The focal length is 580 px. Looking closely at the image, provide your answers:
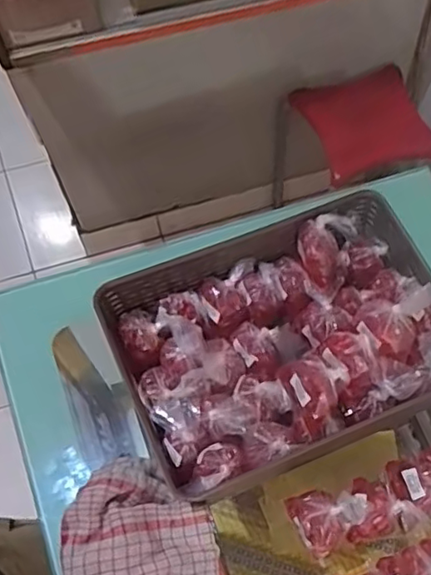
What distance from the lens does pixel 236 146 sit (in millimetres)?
1650

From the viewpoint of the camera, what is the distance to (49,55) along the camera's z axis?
3.906 feet

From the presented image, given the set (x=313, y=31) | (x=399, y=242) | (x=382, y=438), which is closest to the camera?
(x=399, y=242)

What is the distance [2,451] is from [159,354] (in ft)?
3.473

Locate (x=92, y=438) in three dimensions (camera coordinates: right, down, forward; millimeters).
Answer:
(-199, 252, 948)

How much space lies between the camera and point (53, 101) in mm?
1464

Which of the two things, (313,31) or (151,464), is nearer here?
(151,464)

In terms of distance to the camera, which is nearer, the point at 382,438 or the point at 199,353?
the point at 199,353

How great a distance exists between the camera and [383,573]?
0.517 metres

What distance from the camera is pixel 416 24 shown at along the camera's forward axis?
1.553 metres

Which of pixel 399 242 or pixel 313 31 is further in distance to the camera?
pixel 313 31

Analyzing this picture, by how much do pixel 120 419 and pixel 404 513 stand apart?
54.0cm

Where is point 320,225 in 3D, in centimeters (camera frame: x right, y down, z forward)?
(11.9, -6.3, 66.5)

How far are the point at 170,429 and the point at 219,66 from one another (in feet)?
3.558

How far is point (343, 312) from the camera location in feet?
2.148

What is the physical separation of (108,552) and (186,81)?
116.7 centimetres

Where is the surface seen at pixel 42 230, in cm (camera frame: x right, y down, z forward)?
(-58.6, -16.3, 221.4)

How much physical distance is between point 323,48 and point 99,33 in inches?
23.32

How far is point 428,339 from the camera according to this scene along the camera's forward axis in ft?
1.935

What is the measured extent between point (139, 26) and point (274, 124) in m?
0.502

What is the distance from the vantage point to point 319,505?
1.742 ft

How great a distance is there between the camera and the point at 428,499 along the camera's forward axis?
0.533 meters

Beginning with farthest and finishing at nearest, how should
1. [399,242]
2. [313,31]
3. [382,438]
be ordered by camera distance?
[313,31] → [382,438] → [399,242]
